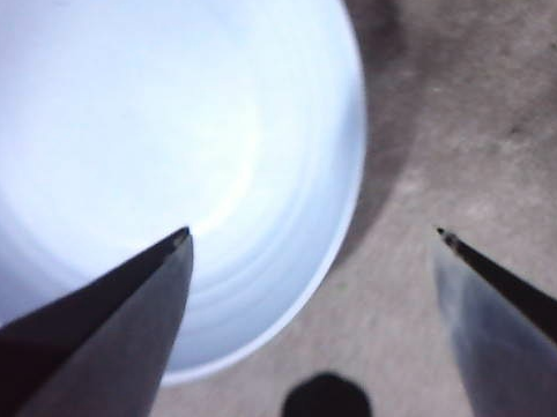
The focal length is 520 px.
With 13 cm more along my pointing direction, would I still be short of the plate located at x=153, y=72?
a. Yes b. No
b. No
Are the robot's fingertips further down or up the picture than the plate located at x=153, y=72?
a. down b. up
a. down
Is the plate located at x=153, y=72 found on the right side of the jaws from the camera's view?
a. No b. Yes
a. No
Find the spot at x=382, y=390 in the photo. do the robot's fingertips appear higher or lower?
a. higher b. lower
a. higher
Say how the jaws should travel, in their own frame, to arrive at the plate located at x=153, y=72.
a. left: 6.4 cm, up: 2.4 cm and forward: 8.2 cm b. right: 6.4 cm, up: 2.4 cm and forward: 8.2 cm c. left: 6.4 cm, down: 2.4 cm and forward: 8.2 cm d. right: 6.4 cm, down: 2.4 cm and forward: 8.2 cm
a. left: 6.4 cm, up: 2.4 cm and forward: 8.2 cm
